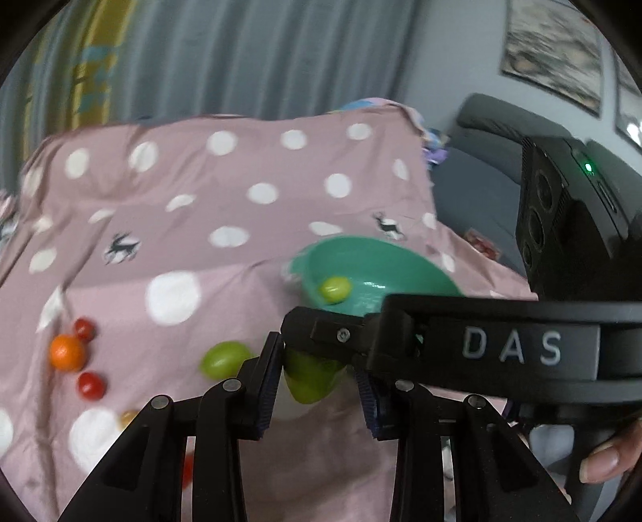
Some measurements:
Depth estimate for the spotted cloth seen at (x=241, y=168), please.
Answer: Depth: 21.8 inches.
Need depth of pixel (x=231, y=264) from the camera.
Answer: The depth is 14.0 inches.
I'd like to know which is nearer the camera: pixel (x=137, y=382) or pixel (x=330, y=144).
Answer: I'd say pixel (x=137, y=382).
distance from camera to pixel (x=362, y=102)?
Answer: About 27.8 inches from the camera.
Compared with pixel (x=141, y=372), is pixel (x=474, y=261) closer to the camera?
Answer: No.
